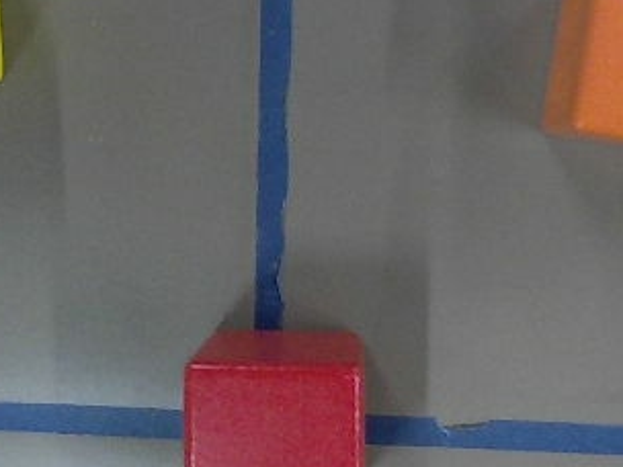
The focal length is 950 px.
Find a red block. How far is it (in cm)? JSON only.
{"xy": [273, 398], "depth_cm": 25.5}
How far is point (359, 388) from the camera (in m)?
0.255
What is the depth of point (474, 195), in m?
0.295
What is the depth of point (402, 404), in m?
0.304
